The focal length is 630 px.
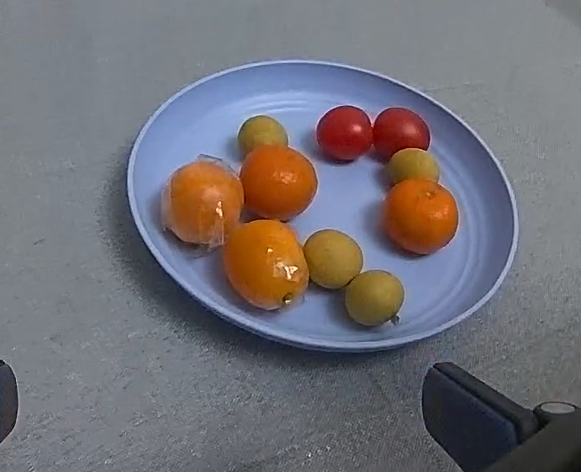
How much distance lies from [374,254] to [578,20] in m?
0.372

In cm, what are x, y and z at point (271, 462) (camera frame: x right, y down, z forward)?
(-0.6, 9.0, 23.8)

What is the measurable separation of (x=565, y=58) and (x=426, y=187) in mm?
263

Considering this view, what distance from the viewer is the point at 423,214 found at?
30.2 centimetres

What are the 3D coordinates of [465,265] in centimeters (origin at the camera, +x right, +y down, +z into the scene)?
(9.0, 1.5, 31.2)

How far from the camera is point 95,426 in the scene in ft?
0.774

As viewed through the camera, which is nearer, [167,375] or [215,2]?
[167,375]

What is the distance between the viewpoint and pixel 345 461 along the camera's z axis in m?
0.241

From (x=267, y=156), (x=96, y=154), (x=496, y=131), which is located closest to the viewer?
(x=267, y=156)

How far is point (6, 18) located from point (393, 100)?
11.36 inches

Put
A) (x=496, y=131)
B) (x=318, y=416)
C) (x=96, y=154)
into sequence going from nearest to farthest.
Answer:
1. (x=318, y=416)
2. (x=96, y=154)
3. (x=496, y=131)

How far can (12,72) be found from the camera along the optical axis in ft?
1.234

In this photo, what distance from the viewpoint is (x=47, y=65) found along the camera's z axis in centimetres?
38.5

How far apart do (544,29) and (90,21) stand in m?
0.379

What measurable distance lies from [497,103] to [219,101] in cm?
20.0

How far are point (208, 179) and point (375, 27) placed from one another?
243 millimetres

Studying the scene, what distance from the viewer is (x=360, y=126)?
344mm

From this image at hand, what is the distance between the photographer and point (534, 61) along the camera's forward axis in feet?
1.521

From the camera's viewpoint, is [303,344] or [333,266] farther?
[333,266]

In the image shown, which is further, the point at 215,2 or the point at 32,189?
the point at 215,2

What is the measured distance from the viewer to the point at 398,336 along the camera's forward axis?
0.913 feet

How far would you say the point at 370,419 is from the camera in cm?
25.5

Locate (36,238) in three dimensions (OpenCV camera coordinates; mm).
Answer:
(-126, 2, 295)
